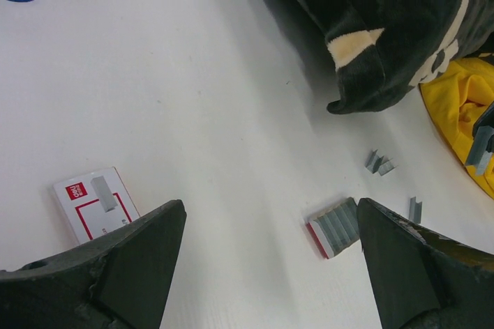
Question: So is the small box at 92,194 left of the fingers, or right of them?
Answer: left

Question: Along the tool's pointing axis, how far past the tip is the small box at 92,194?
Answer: about 1.4 in

